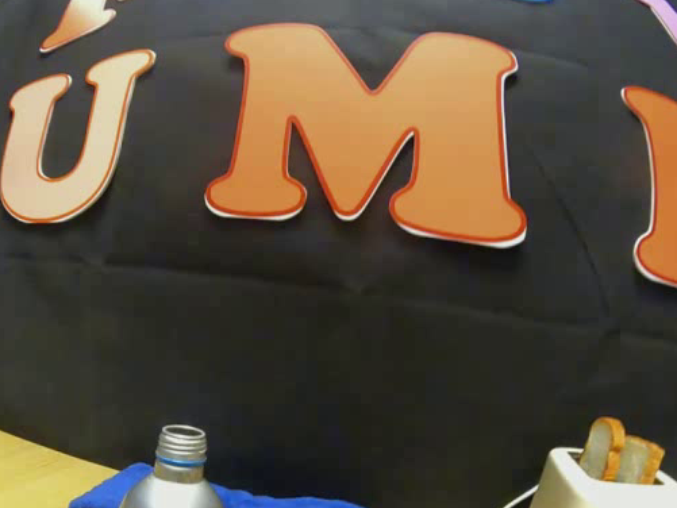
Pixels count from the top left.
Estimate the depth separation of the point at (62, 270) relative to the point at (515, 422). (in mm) 72 millimetres
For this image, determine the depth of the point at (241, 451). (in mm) 400 millimetres
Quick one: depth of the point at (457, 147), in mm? 411 millimetres
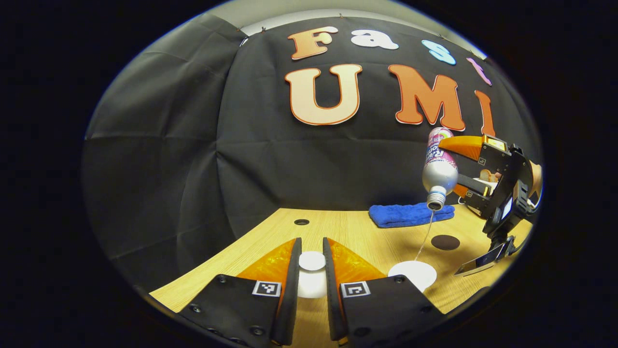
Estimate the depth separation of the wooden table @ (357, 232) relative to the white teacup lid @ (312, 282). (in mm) 368 millimetres
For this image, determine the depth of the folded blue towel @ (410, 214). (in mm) 476 millimetres
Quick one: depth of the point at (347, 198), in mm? 627 millimetres
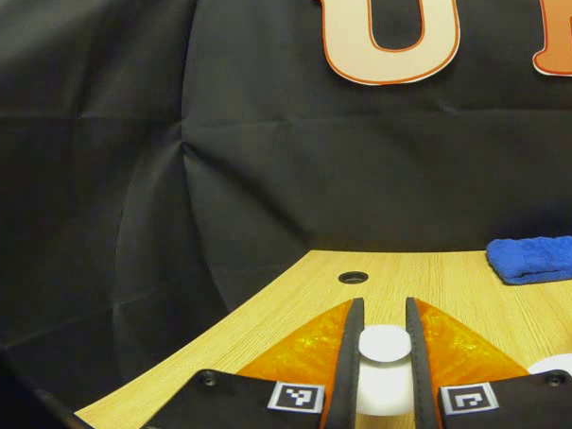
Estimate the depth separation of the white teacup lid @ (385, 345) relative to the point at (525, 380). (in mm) 48 millimetres
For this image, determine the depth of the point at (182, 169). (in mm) 658 millimetres
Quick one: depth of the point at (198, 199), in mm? 692 millimetres
